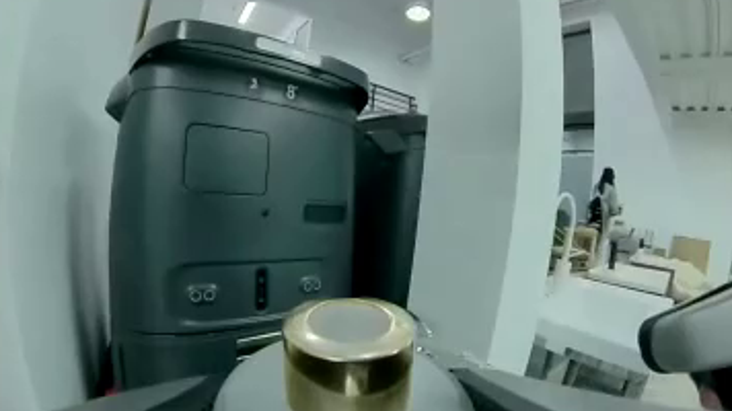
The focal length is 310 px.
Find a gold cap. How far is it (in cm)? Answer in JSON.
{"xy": [344, 348], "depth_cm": 7.2}
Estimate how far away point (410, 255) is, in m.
0.981
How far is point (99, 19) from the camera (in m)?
0.586
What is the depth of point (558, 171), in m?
0.612
